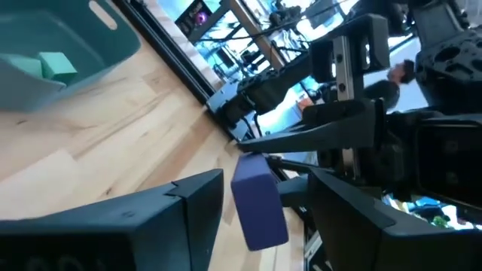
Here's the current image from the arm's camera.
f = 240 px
> How much up-down offset separates the teal bin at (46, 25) from the TCP's approach line in the tool frame?
Shift 9 cm up to line up.
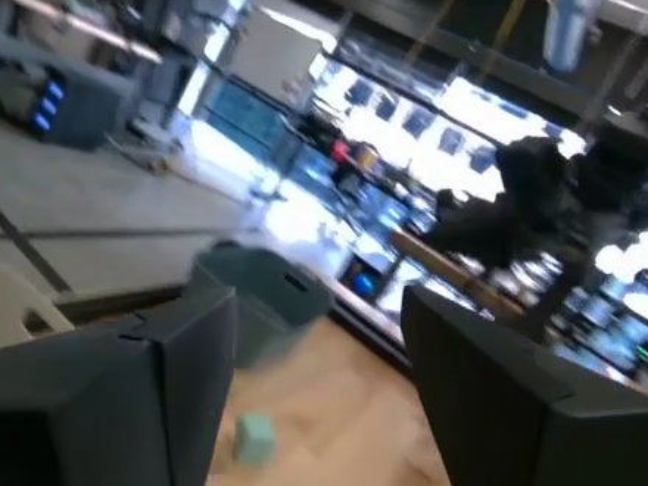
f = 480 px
> How much up-down offset separates the teal cube from the TCP's approach line in the tool frame?
Shift 26 cm down to line up.
